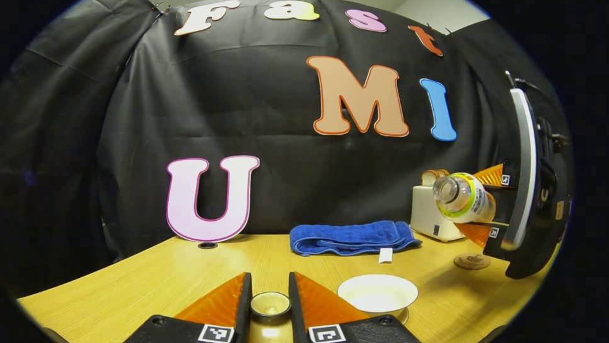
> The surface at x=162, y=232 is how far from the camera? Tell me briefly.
Around 52.5 cm.
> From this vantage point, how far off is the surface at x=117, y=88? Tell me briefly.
Close to 44.8 cm.
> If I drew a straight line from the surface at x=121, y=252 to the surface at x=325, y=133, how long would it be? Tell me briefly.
86.6 cm or so.
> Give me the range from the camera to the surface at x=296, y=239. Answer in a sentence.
Its depth is about 49.7 cm.
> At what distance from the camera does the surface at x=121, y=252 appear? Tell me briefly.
Somewhere near 43.9 cm.
